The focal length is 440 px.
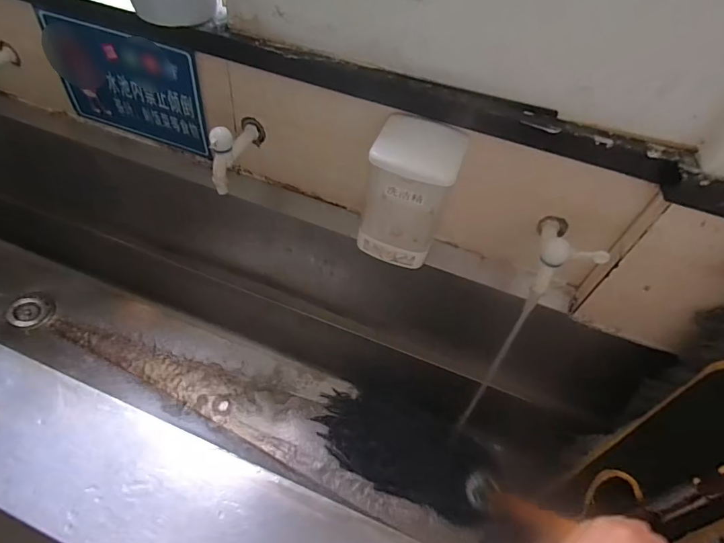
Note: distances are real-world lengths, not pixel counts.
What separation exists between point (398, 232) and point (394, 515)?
58.1 cm

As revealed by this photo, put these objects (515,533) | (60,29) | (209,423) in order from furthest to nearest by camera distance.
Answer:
(209,423) → (515,533) → (60,29)

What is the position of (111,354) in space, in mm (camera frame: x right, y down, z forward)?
(-610, 201, 1021)

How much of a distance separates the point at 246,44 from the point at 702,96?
55.4 centimetres

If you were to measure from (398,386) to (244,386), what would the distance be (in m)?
0.361

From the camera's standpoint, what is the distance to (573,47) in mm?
516

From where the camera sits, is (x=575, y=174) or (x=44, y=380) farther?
(x=44, y=380)

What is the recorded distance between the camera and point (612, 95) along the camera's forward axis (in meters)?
0.530

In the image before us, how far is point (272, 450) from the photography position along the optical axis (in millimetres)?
920

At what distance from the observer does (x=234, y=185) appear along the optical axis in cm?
77.8

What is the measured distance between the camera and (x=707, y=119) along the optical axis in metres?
0.508

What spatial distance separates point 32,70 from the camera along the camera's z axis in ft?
2.587

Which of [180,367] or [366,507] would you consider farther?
[180,367]

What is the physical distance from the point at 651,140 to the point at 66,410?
0.949 metres

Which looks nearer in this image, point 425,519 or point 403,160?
point 403,160

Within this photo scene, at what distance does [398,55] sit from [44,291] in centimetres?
109.5

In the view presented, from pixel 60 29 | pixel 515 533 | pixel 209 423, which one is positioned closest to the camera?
pixel 60 29

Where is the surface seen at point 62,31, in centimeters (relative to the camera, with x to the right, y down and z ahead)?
(-48.6, -38.8, 67.6)

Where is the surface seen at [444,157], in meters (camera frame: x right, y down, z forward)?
(0.100, -0.142, 0.549)

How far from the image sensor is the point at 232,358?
1048 mm

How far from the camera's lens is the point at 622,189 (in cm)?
59.3

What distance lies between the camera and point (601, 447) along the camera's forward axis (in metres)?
0.710

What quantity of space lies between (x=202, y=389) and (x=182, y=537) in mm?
406
